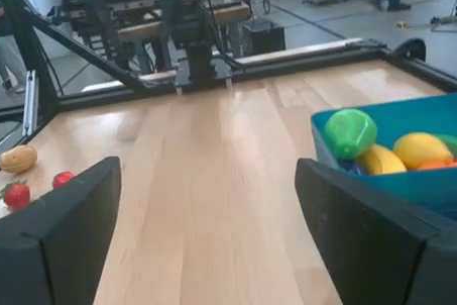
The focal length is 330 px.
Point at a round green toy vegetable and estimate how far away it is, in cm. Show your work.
Position in the image: (351, 128)
Edges: (329, 145), (370, 118)
Size in the image = √((370 - 329)² + (145 - 118)²) = 49 px
Physical size ≈ 4.9 cm
Depth = focal length · physical size / size in the image = 330 · 4.9 / 49 = 33.0 cm
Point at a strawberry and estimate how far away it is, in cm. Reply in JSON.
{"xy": [15, 193], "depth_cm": 42.1}
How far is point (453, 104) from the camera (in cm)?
34.1
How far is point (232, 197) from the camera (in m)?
0.37
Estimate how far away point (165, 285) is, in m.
0.28
